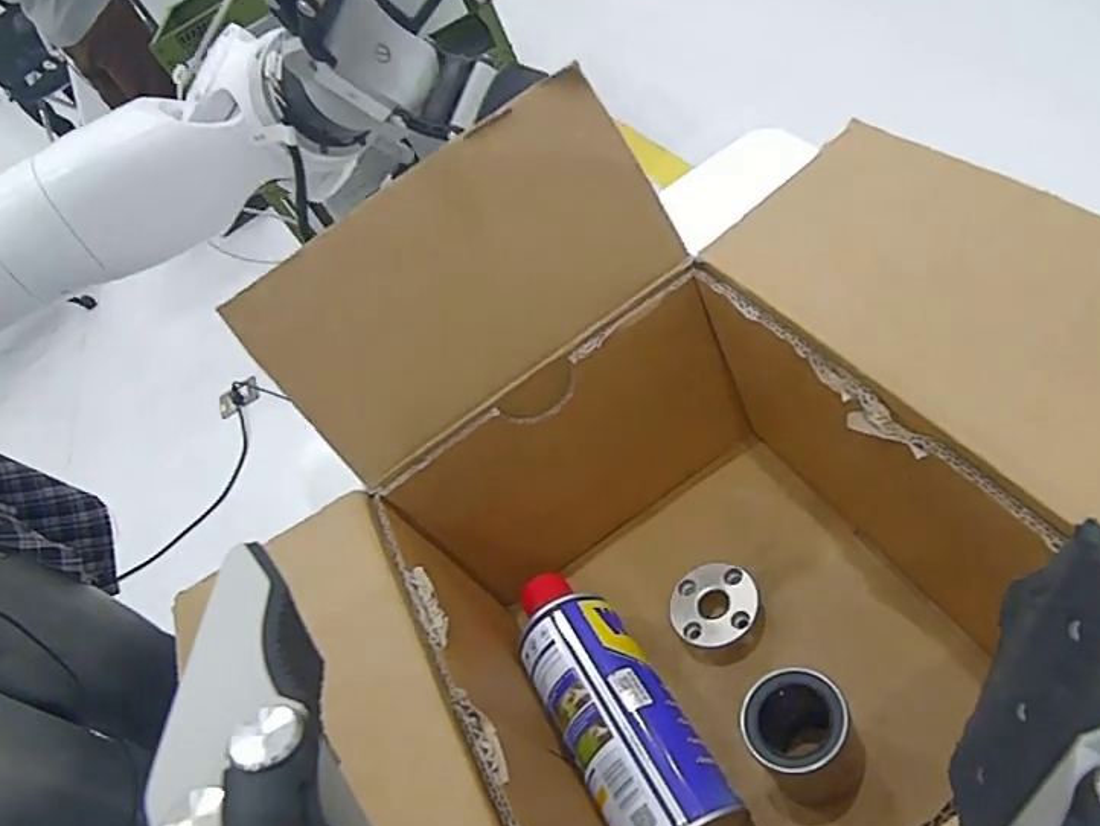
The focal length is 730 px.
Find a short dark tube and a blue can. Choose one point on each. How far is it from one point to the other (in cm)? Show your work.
Short dark tube: pixel (797, 726), depth ≈ 37.2 cm
Blue can: pixel (619, 726), depth ≈ 37.5 cm
Difference across the image ≈ 9.1 cm
Depth difference = 37.5 − 37.2 = 0.3 cm
Straight-line distance = √(difference across the image² + depth difference²) = √(9.1² + 0.3²) = 9.1 cm
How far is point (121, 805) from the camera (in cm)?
76.9
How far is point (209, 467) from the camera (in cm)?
181.8
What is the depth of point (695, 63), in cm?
219.0
